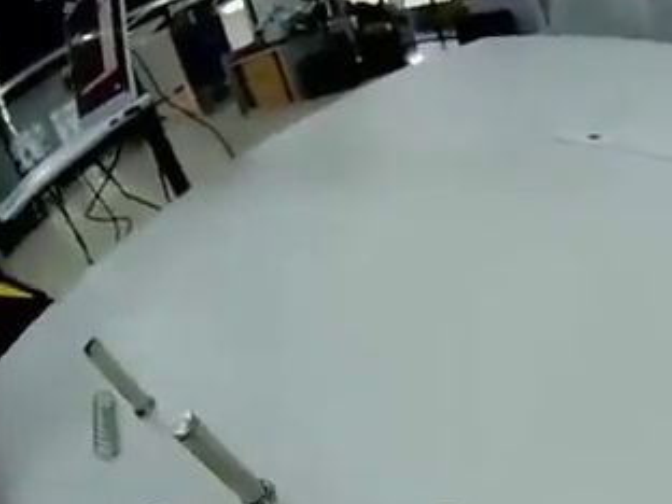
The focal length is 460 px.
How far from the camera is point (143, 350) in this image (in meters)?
0.334

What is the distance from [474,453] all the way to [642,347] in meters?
0.094

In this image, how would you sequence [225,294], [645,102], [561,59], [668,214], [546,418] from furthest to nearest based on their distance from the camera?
[561,59] > [645,102] > [225,294] > [668,214] > [546,418]

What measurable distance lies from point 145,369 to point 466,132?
38.2cm

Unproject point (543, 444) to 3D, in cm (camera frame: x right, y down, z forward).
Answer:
(8.0, 7.4, 15.3)

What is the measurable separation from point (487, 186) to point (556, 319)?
0.164 meters

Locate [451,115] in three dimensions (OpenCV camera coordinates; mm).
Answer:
(132, -172, 533)

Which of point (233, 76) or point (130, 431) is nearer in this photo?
point (130, 431)

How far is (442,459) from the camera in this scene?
0.545 ft

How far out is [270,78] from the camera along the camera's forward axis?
4.824m

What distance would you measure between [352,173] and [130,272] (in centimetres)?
26.9

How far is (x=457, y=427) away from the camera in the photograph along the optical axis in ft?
0.578

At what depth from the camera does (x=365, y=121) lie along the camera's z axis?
622 mm

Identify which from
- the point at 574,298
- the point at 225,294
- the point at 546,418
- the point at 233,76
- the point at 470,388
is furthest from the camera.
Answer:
the point at 233,76

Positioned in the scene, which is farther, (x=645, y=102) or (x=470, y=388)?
(x=645, y=102)

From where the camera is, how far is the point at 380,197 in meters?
0.392

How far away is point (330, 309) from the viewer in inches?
11.05

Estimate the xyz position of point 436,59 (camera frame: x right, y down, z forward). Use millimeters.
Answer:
(193, -426, 915)

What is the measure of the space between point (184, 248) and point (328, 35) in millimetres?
4745

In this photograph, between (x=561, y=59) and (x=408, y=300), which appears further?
(x=561, y=59)

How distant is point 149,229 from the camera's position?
59.1 cm

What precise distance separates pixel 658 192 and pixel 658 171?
0.039m

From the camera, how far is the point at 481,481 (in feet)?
0.497
